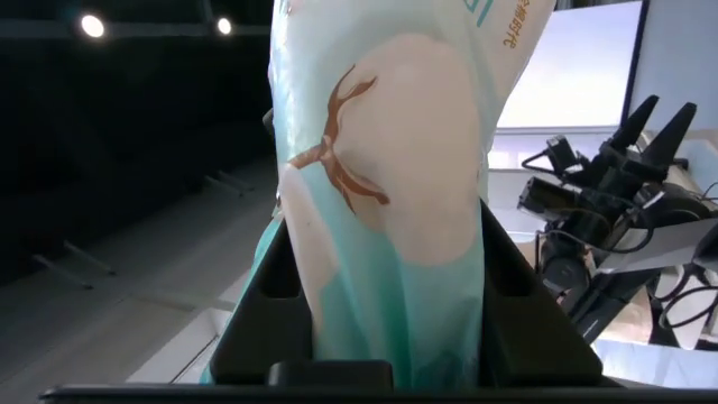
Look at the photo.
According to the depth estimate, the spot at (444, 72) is 71 millimetres from the camera.
